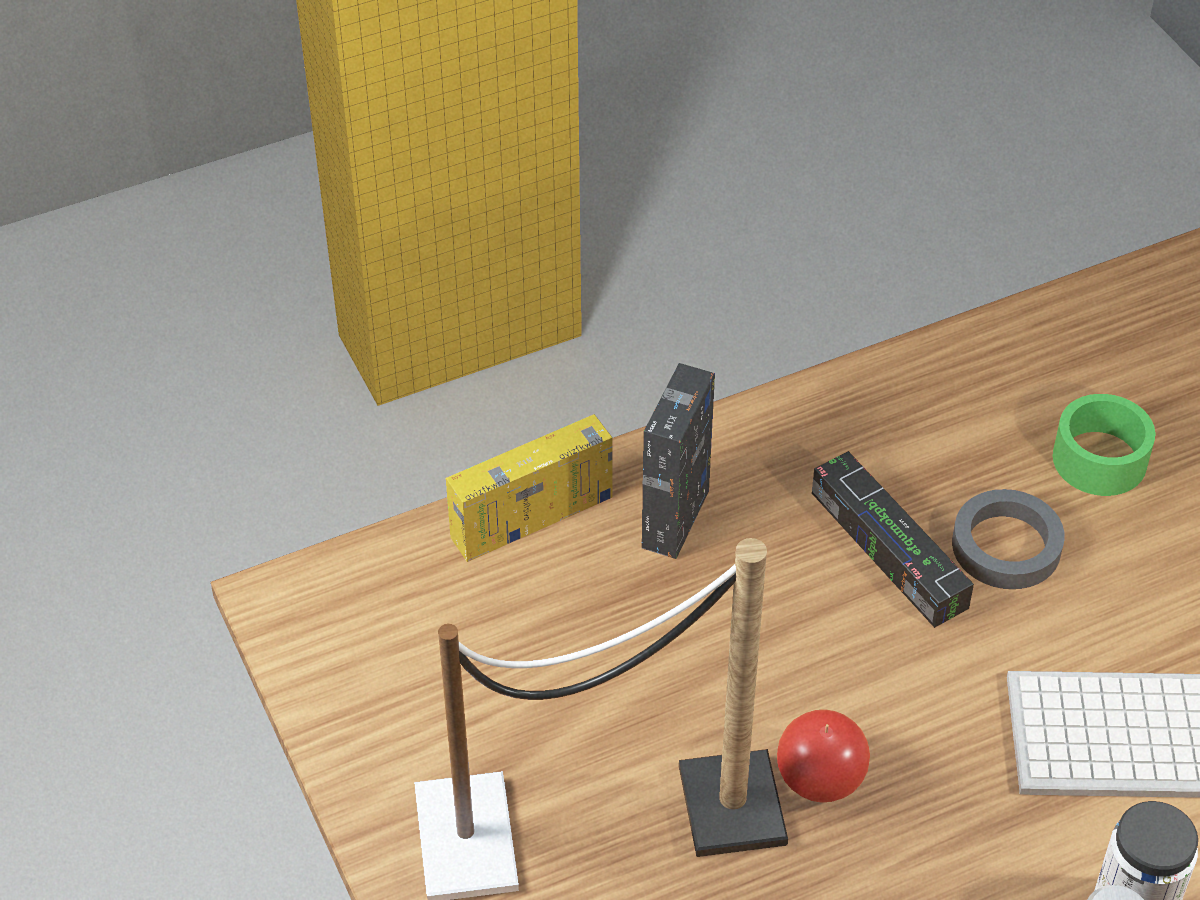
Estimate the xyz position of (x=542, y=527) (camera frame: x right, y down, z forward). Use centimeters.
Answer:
(-5.7, 7.7, 232.5)

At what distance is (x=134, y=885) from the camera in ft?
10.301

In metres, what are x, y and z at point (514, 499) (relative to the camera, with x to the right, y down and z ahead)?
(-0.083, 0.048, 2.269)

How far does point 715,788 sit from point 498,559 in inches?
13.49

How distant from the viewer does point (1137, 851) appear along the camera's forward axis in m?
1.928

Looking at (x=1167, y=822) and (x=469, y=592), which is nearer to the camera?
(x=1167, y=822)

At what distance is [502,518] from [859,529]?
13.80 inches

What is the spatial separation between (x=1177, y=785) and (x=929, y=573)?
0.998 ft

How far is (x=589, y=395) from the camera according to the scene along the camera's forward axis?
3.717 m

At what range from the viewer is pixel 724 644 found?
2234 millimetres

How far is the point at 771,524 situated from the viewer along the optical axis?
233.0 cm

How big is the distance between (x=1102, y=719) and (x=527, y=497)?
58.4 cm

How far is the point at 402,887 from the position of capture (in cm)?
206.3

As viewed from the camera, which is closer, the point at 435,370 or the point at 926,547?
the point at 926,547

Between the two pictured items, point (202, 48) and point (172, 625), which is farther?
point (202, 48)

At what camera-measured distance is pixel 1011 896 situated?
2.055m

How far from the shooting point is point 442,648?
1862 millimetres
